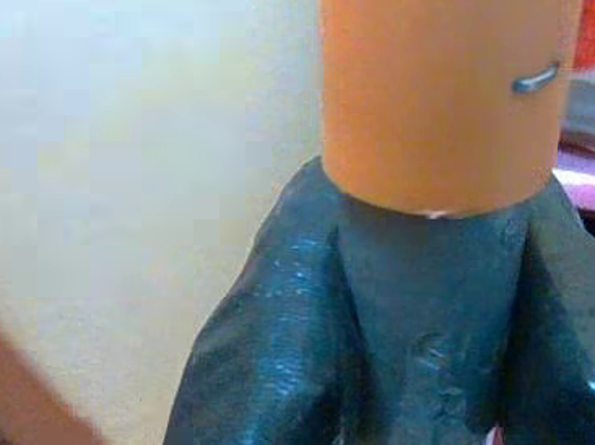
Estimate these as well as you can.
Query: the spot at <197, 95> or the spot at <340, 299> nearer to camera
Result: the spot at <340, 299>
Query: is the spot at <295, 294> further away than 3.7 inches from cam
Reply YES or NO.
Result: NO
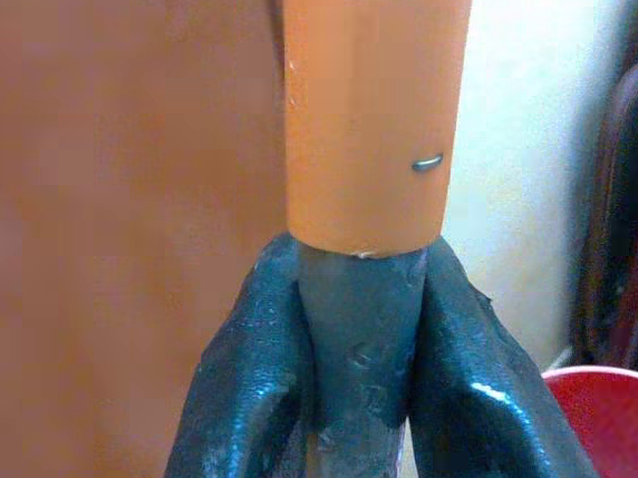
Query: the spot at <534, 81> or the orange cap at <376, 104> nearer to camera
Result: the orange cap at <376, 104>
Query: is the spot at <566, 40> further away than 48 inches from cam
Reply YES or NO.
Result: NO
